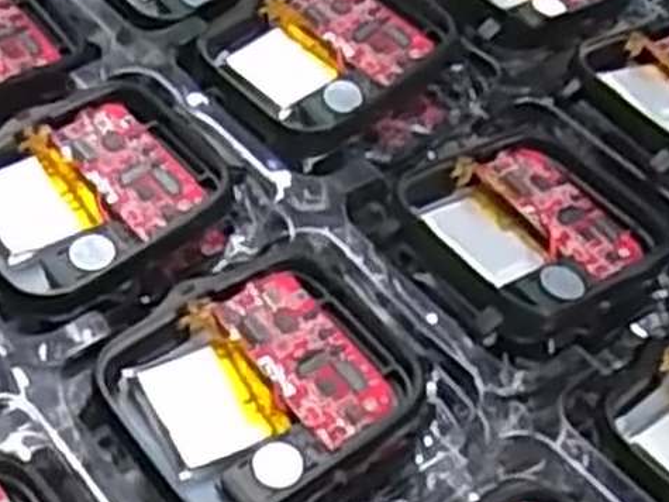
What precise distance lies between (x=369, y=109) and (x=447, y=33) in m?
0.02

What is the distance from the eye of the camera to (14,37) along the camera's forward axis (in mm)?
220

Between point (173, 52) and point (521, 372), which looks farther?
point (173, 52)

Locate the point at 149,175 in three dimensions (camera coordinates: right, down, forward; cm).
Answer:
(-3.2, -1.3, 19.6)

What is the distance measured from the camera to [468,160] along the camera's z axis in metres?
0.20

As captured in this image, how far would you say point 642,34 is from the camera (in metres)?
0.23

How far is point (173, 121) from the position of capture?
0.674ft

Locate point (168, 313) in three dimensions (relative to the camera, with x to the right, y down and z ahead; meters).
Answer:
(-0.026, 0.010, 0.176)

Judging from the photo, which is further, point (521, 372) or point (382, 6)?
point (382, 6)

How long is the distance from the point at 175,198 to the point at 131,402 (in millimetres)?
40

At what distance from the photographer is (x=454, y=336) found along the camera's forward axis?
177mm

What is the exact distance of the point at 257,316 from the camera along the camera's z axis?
179 mm

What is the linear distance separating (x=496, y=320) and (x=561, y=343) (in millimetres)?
11

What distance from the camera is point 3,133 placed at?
19.8 centimetres

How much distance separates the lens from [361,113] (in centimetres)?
20.8

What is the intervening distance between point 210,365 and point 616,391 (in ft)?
0.20

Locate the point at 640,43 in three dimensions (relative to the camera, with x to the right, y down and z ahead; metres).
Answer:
(0.061, -0.042, 0.227)

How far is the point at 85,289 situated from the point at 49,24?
72 millimetres

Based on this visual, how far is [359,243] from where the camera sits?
0.19 m
